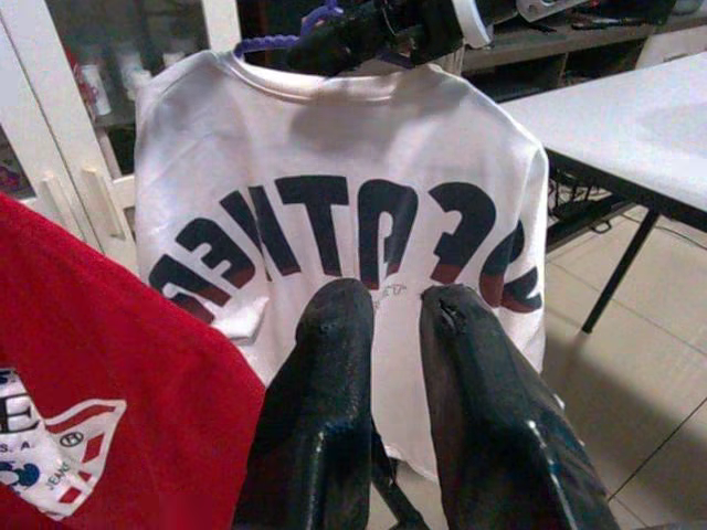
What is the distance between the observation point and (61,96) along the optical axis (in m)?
0.749

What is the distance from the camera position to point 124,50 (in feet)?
2.693

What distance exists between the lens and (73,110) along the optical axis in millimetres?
769

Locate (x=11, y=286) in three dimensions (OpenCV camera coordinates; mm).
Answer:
(-171, 11, 220)

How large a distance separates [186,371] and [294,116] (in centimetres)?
22.5

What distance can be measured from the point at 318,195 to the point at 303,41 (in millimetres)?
136

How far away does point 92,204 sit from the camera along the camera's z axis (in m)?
0.851

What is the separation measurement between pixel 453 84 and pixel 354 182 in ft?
0.376

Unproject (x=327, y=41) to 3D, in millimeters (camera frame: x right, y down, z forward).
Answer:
(-20, -148, 296)

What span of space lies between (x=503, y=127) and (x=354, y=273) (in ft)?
0.637

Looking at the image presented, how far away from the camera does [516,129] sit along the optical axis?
0.346 meters

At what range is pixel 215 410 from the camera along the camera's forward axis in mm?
256

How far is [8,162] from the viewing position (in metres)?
0.779

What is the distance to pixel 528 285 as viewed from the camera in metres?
0.423

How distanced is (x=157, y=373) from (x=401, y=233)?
0.249 meters

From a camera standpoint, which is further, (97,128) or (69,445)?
(97,128)

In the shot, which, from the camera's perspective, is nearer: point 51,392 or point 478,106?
point 51,392

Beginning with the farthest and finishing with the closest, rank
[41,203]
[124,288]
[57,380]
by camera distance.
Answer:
[41,203]
[57,380]
[124,288]

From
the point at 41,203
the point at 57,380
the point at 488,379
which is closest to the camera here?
the point at 488,379

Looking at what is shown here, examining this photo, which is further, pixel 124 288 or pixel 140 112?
pixel 140 112

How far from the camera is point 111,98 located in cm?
83.8

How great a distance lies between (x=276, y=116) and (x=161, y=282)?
0.216 metres

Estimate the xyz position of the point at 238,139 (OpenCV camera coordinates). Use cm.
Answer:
(-10.5, -10.9, 39.1)
